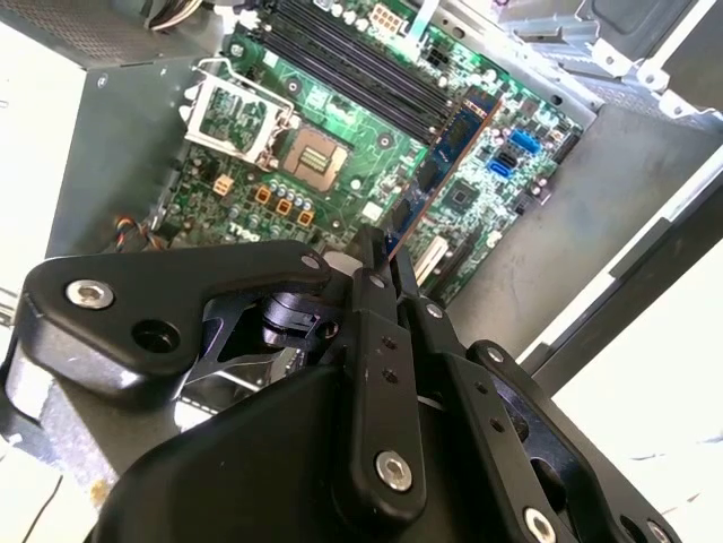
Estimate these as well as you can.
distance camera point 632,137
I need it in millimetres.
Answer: 271 mm
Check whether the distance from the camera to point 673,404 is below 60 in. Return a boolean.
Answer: True
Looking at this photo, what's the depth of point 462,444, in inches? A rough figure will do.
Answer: 3 in
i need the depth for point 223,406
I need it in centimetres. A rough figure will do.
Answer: 26 cm
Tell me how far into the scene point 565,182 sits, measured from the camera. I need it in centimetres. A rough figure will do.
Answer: 32 cm
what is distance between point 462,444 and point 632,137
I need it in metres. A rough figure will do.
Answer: 0.27 m
